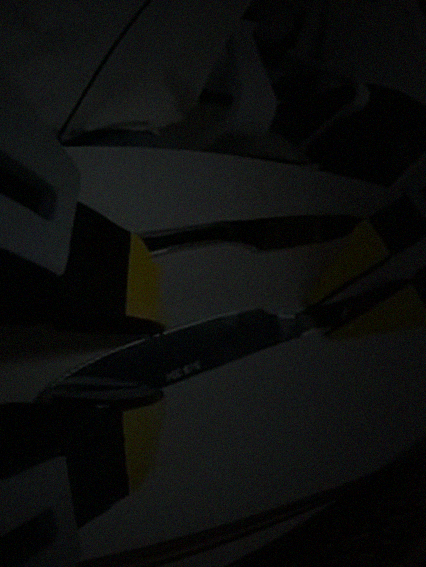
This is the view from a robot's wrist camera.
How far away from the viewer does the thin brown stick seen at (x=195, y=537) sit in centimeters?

10.8

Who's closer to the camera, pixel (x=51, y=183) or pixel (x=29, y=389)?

pixel (x=51, y=183)

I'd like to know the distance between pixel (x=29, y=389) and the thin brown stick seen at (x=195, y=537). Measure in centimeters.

7.4

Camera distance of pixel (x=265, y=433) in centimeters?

13.9

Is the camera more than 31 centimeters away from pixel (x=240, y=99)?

Yes.

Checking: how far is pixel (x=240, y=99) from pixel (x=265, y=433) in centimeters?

44.4

